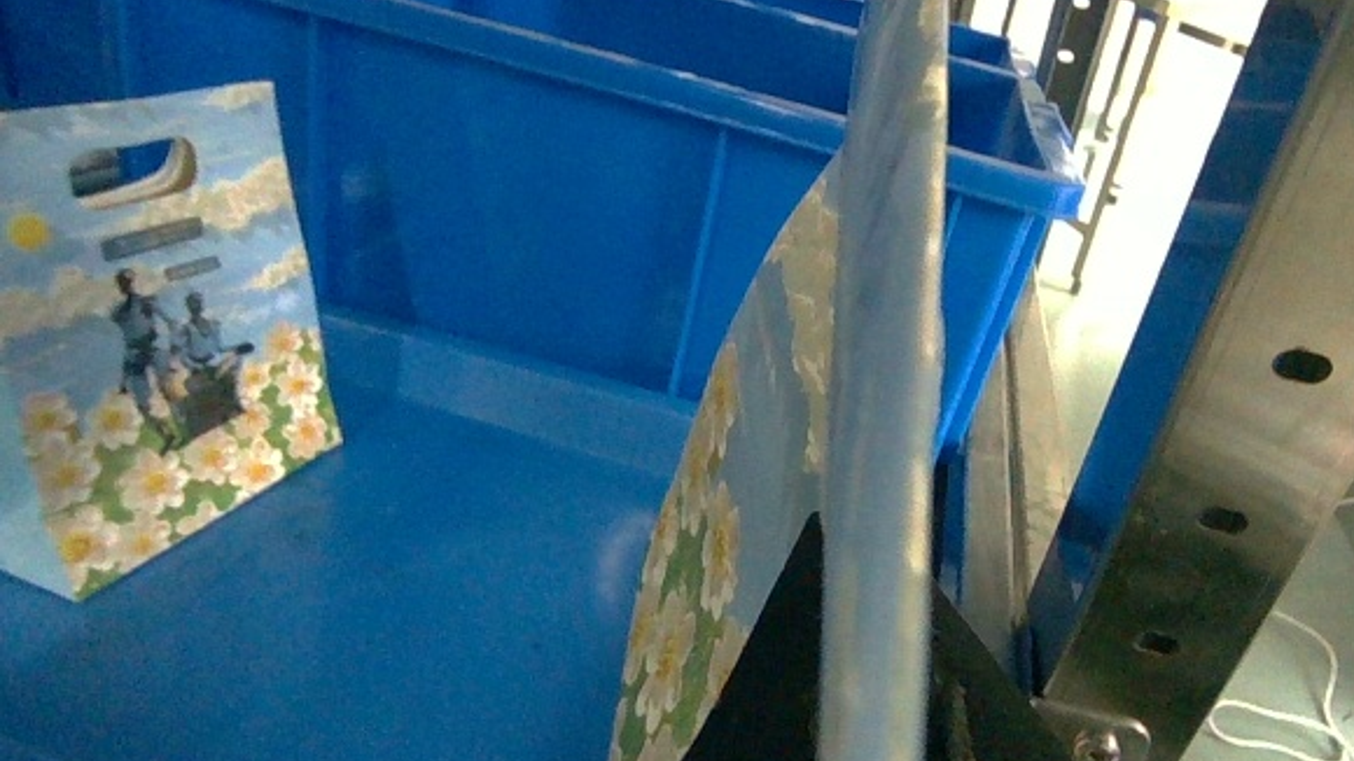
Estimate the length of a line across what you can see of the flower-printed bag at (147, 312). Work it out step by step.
Real size ≈ 15.3 cm
Opposite edges: (123, 101), (175, 541)
Size in the image = √((175 − 123)² + (541 − 101)²) = 443 px
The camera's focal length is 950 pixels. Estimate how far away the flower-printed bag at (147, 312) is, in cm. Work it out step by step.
Distance = focal length × real size ÷ size in the image = 950 × 15.3 ÷ 443 = 32.8 cm
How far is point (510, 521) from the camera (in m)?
0.385
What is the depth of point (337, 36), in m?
0.408
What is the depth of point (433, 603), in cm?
33.8
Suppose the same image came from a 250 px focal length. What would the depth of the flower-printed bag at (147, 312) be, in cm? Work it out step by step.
Distance = focal length × real size ÷ size in the image = 250 × 15.3 ÷ 443 = 8.6 cm
